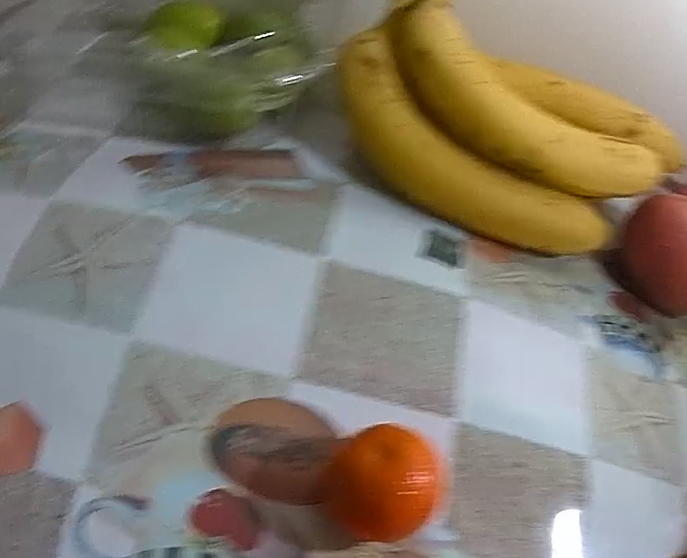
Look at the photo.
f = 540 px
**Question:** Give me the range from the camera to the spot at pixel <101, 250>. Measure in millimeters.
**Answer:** ~225 mm.

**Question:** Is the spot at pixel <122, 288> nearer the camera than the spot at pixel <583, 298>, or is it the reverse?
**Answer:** The spot at pixel <122, 288>.

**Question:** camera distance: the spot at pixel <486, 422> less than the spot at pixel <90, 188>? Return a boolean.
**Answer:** True

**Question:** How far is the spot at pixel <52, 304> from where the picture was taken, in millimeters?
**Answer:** ~204 mm.

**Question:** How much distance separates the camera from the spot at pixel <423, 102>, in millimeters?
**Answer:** ~272 mm.

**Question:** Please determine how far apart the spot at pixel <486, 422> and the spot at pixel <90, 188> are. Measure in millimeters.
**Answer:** ~215 mm.

